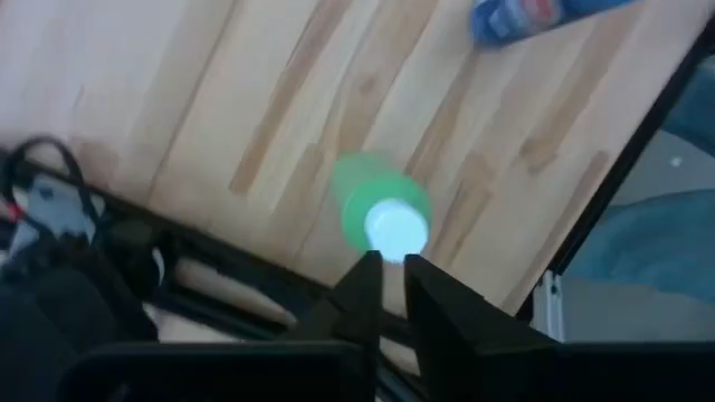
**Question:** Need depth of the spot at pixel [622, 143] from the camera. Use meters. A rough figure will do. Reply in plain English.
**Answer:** In this image, the depth of the spot at pixel [622, 143] is roughly 0.36 m.

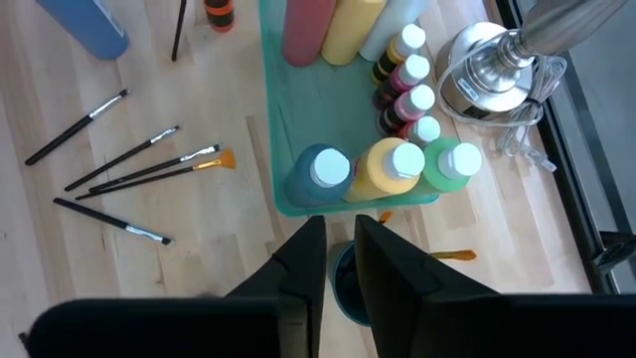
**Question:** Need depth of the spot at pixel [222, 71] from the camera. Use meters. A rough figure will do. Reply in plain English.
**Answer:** In this image, the depth of the spot at pixel [222, 71] is roughly 0.40 m.

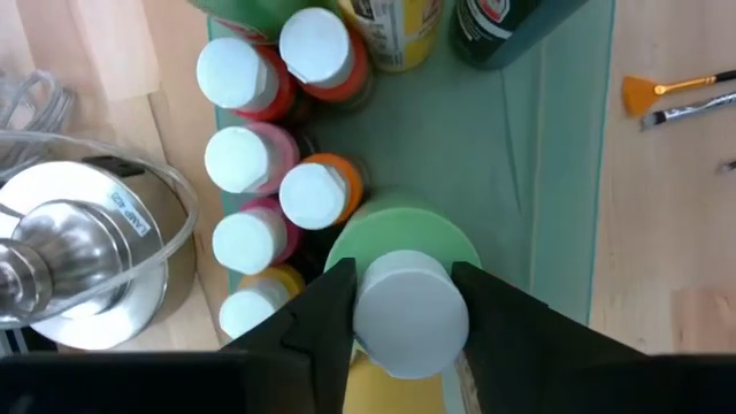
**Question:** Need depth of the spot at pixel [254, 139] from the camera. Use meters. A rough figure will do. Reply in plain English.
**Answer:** In this image, the depth of the spot at pixel [254, 139] is roughly 0.15 m.

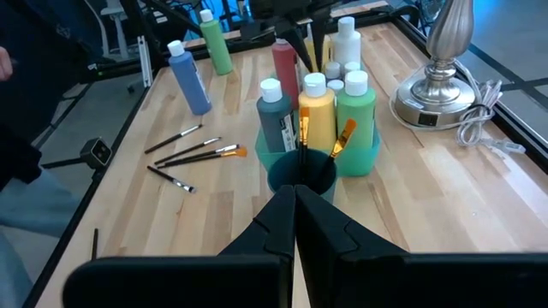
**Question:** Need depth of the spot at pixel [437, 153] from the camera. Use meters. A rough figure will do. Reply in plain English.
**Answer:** In this image, the depth of the spot at pixel [437, 153] is roughly 0.44 m.

